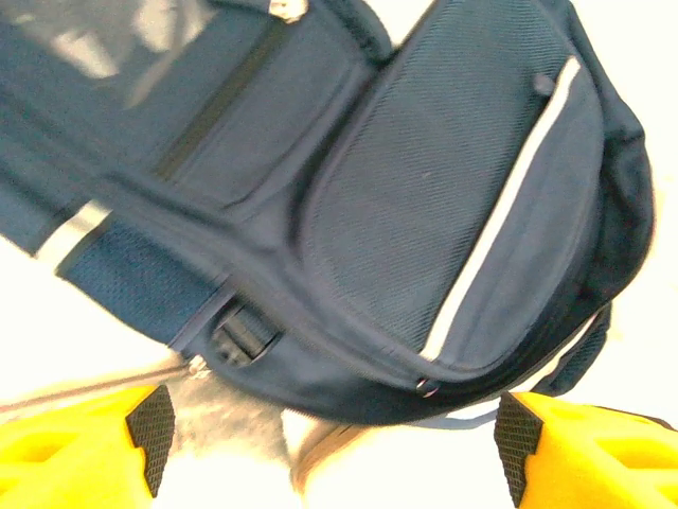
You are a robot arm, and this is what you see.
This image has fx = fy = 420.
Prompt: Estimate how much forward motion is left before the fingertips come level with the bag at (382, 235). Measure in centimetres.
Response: ~12.8 cm

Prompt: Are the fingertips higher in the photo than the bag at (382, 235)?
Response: no

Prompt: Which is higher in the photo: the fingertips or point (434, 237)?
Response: point (434, 237)

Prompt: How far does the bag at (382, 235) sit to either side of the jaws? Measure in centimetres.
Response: 2.4 cm right

